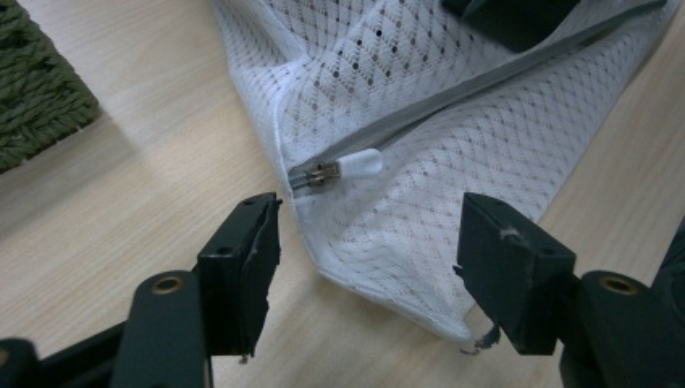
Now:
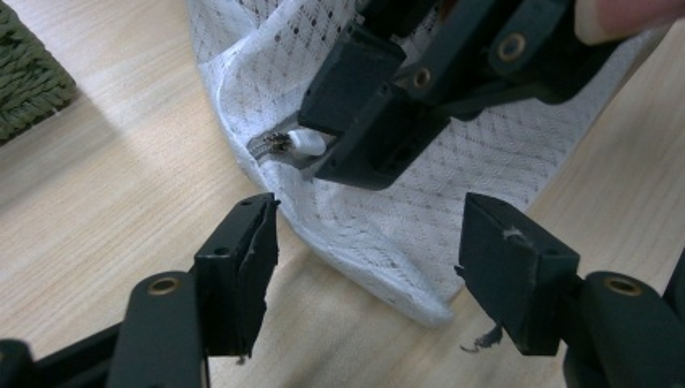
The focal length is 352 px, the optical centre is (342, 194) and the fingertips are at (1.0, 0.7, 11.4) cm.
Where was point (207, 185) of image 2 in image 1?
[220, 200]
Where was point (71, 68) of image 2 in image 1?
[95, 89]
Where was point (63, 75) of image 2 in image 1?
[89, 95]
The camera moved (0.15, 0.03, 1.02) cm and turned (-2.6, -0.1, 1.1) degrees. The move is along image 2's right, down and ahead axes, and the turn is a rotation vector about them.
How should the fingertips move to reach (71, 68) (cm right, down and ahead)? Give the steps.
In image 1: (95, 89)
Lens distortion: small
Without the rotation = (95, 89) rotated by (2.6, 0.1, -1.1) degrees = (90, 76)
Shift in x = 90 - 71 = 19 px
Pixels from centre = 90 - 342 = -252 px
Depth = (focal length × move right - pixels from centre × move ahead) / shift = (352 × 0.15 - (-252) × 1.02) / 19 = (52.8 - (-257.04)) / 19 = 309.84 / 19 = 16.3 cm
Right of the camera ≈ -12.7 cm
Down from the camera ≈ -5.9 cm
Offset = (right, down, depth) - fingertips = (-12.7, -5.9, 16.3) - (1.0, 0.7, 11.4) = (-13.7, -6.6, 4.9) cm
Between the fingers? no
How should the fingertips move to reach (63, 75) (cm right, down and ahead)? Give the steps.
In image 1: (89, 95)
Lens distortion: small
Without the rotation = (89, 95) rotated by (2.6, 0.1, -1.1) degrees = (84, 83)
Shift in x = 84 - 63 = 21 px
Pixels from centre = 84 - 342 = -258 px
Depth = (focal length × move right - pixels from centre × move ahead) / shift = (352 × 0.15 - (-258) × 1.02) / 21 = (52.8 - (-263.16)) / 21 = 315.96 / 21 = 15.0 cm
Right of the camera ≈ -12.0 cm
Down from the camera ≈ -5.2 cm
Offset = (right, down, depth) - fingertips = (-12.0, -5.2, 15.0) - (1.0, 0.7, 11.4) = (-13.0, -5.9, 3.6) cm
Between the fingers? no
